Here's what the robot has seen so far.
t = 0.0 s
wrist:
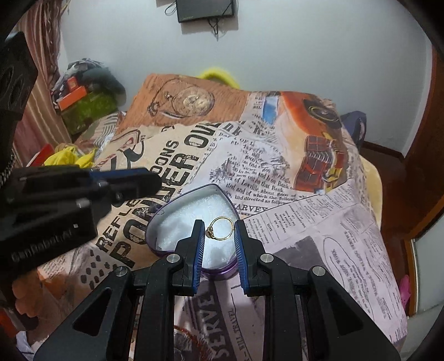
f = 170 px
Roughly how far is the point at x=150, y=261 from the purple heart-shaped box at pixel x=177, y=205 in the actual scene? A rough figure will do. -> 73 millimetres
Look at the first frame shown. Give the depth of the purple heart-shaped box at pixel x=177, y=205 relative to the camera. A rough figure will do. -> 193 millimetres
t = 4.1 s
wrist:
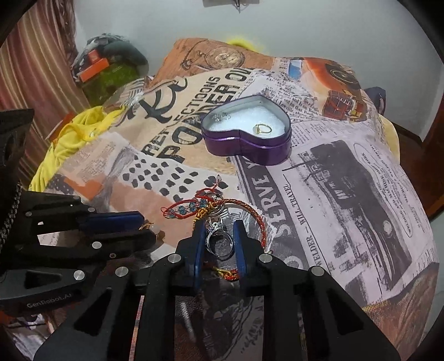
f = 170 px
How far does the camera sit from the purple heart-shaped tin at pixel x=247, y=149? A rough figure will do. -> 173 millimetres
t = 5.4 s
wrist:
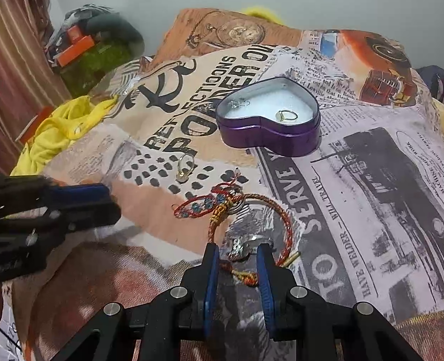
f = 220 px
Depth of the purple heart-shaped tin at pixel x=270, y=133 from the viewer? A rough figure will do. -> 187 millimetres
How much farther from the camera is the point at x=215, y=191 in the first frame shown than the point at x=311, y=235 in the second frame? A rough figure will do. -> 91 millimetres
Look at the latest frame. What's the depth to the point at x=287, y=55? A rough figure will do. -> 299 millimetres
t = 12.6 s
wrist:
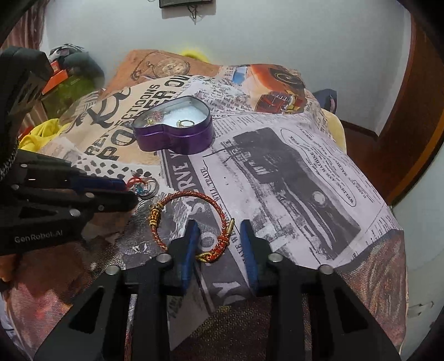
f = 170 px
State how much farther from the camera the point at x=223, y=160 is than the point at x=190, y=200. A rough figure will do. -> 35 millimetres
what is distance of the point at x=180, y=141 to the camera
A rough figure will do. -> 181 millimetres
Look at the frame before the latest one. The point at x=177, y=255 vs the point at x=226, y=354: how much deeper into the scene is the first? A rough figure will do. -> 54 millimetres
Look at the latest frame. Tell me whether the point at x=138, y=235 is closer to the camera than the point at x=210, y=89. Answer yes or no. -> yes
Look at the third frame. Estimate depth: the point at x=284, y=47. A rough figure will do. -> 336 millimetres
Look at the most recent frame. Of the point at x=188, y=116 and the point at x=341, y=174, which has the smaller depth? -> the point at x=341, y=174
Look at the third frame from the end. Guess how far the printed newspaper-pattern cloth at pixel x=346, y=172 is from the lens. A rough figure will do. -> 141 millimetres
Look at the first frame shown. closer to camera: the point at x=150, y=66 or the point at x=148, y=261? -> the point at x=148, y=261
